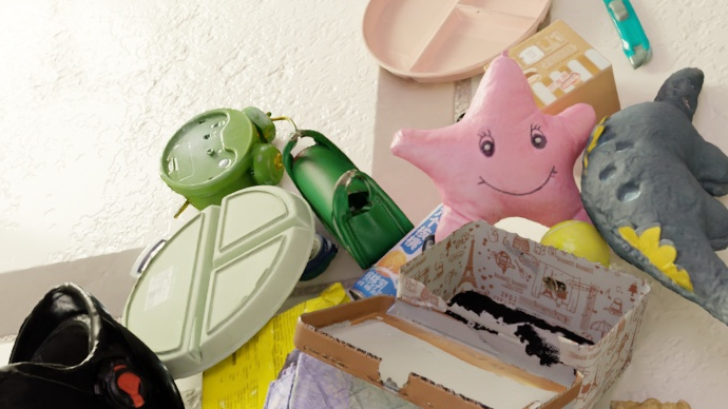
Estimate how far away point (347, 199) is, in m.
0.905
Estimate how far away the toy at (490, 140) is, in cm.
87.0
